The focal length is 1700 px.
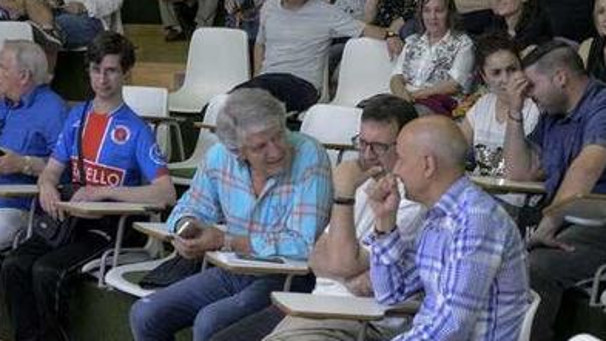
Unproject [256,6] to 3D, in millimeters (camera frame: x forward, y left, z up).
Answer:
(9962, 270, 955)

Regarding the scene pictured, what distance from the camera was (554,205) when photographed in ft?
17.8

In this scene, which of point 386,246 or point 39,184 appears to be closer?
point 386,246

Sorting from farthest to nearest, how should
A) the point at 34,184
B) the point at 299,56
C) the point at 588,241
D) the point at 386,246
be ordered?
1. the point at 299,56
2. the point at 34,184
3. the point at 588,241
4. the point at 386,246

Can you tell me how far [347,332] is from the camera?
4908 mm

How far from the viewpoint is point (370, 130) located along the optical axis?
5.11 meters

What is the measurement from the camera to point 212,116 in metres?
7.72

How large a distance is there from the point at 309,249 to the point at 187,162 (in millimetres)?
2233

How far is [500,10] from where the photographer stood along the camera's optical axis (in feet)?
25.5

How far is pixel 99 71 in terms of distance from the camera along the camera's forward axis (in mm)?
6505

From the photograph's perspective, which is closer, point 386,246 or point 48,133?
point 386,246

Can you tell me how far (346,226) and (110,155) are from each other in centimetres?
167

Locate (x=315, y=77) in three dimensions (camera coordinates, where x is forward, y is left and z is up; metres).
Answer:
(8.96, -0.06, 0.49)

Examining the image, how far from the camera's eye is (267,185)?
5.63 metres

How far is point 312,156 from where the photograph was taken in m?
5.62

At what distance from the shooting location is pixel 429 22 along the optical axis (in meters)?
7.90

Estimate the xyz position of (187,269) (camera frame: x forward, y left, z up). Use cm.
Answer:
(602, 40, -34)

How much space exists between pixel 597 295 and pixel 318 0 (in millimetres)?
3828

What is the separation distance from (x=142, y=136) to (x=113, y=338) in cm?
77

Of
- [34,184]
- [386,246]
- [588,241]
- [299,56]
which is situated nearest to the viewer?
[386,246]

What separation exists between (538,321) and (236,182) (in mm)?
1121

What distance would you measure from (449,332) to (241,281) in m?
1.51

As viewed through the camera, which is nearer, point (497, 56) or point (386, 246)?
point (386, 246)
